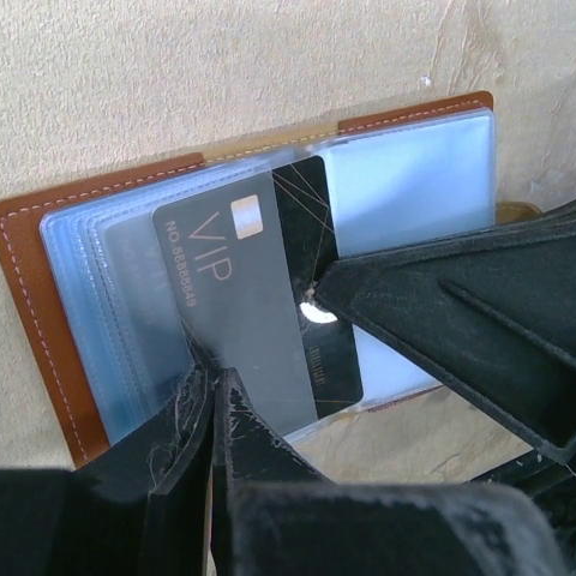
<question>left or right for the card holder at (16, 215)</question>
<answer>left</answer>
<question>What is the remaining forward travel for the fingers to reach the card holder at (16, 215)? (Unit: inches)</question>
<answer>0.7 inches</answer>
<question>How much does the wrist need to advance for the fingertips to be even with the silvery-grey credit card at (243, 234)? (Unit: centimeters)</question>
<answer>2.9 centimeters</answer>
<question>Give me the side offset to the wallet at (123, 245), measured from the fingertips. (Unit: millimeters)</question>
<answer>left 23 millimeters</answer>
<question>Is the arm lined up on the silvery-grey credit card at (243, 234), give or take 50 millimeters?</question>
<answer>yes</answer>
